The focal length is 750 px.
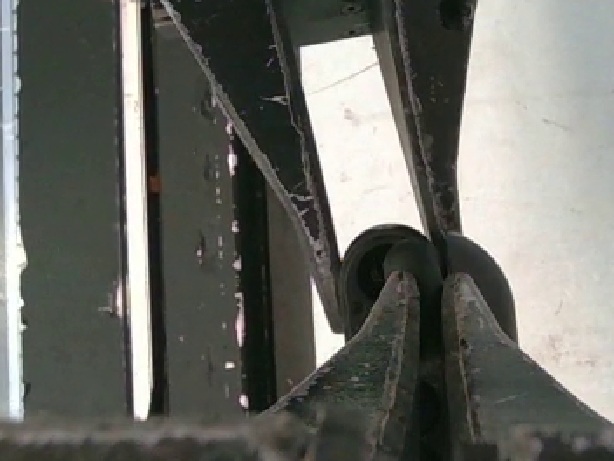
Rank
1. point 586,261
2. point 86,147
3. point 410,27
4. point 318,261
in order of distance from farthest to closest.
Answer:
point 86,147, point 586,261, point 318,261, point 410,27

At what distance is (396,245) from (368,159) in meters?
0.176

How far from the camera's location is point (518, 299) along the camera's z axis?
1.029 ft

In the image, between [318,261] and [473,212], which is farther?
[473,212]

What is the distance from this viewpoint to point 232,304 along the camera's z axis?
0.363m

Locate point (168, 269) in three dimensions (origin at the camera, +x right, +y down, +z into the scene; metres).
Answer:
(-0.064, 0.018, 0.376)

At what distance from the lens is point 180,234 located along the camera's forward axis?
374 millimetres

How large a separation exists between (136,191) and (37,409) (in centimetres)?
11.9

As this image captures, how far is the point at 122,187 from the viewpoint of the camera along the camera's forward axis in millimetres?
385

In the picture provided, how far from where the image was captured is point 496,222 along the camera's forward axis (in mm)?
318

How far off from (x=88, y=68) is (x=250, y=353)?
163 millimetres

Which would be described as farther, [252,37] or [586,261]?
[586,261]

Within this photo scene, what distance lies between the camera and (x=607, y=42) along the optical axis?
0.301m

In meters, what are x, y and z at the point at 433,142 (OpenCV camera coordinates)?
(0.028, -0.019, 0.162)

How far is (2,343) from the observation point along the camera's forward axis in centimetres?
40.8

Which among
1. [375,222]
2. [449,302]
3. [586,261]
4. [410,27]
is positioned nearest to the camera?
[449,302]

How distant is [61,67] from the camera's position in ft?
1.309

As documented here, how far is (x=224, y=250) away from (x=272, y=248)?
0.074 ft

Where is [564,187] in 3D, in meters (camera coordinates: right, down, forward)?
(0.109, -0.018, 0.307)

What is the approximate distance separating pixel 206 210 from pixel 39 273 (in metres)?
0.095

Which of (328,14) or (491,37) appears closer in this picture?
(328,14)

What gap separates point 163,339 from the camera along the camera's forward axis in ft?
1.240

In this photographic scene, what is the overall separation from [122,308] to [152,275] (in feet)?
0.071
